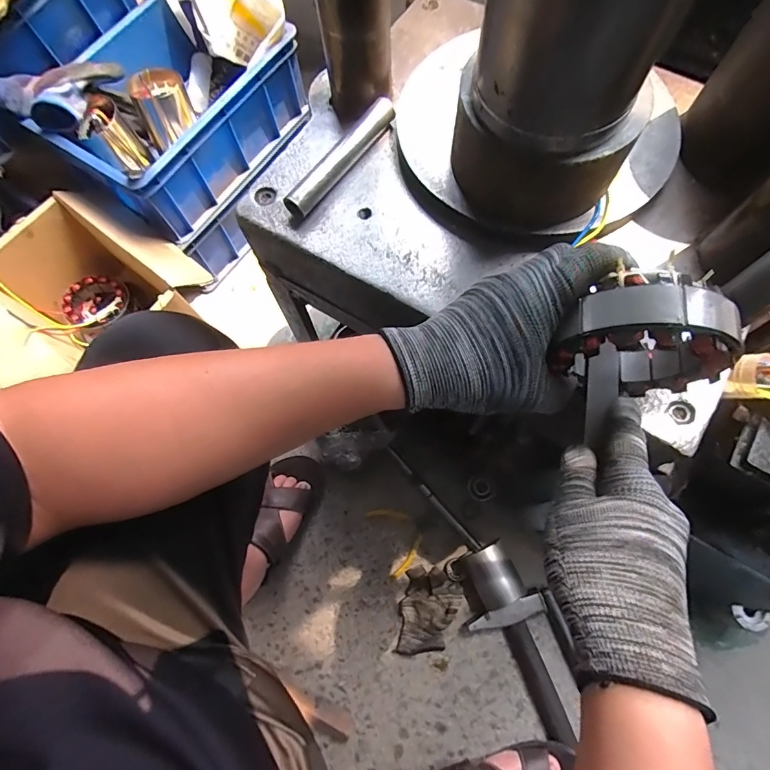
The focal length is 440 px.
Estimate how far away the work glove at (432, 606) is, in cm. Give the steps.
Endpoints: (434, 566), (411, 656)
Real span ≈ 14.8 cm
Span in pixels = √((434 - 411)² + (656 - 566)²) = 93 px
Depth = focal length · real span / span in pixels = 440 · 14.8 / 93 = 70.0 cm
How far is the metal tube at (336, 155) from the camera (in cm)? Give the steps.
Endpoints: (392, 104), (290, 214)
Real span ≈ 14.6 cm
Span in pixels = √((392 - 290)² + (214 - 104)²) = 150 px
Depth = focal length · real span / span in pixels = 440 · 14.6 / 150 = 42.8 cm
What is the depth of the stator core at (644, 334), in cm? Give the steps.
Endpoints: (549, 346), (743, 346)
Real span ≈ 12.8 cm
Span in pixels = 743 - 549 = 194 px
Depth = focal length · real span / span in pixels = 440 · 12.8 / 194 = 29.0 cm
